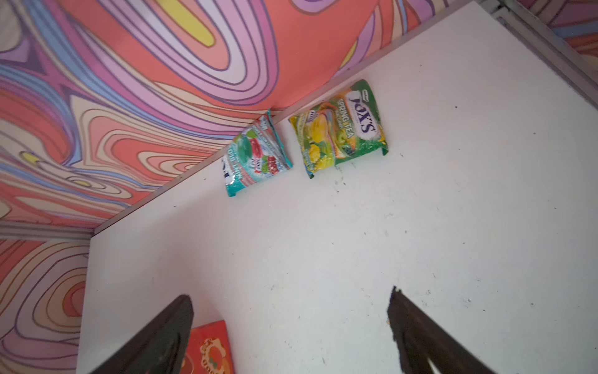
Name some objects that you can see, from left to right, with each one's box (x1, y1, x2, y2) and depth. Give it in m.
red box: [180, 320, 234, 374], 0.328 m
teal candy bag: [222, 110, 292, 197], 0.418 m
green candy bag: [289, 79, 388, 178], 0.343 m

